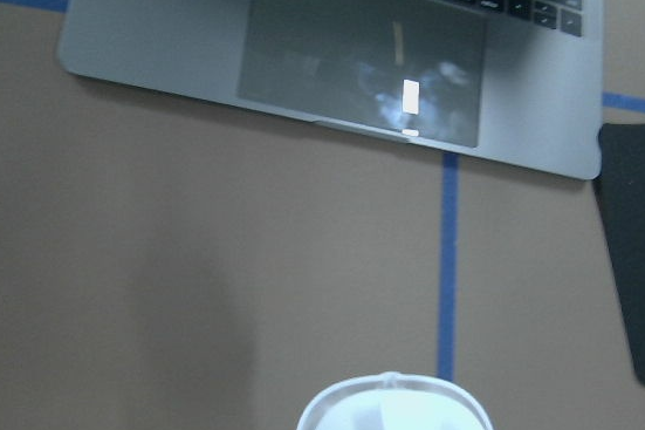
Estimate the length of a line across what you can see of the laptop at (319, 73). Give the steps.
Actual size ≈ 30.6 cm
Opposite edges: (68, 70), (600, 78)
Size in the image = √((600 - 68)² + (78 - 70)²) = 532 px
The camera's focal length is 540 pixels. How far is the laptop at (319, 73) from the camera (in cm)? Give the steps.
Depth = focal length × actual size / size in the image = 540 × 30.6 / 532 = 31.1 cm
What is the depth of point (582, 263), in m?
0.33
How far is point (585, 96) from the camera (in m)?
0.34
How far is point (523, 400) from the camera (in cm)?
30.4
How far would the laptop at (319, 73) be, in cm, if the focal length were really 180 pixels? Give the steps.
Depth = focal length × actual size / size in the image = 180 × 30.6 / 532 = 10.4 cm
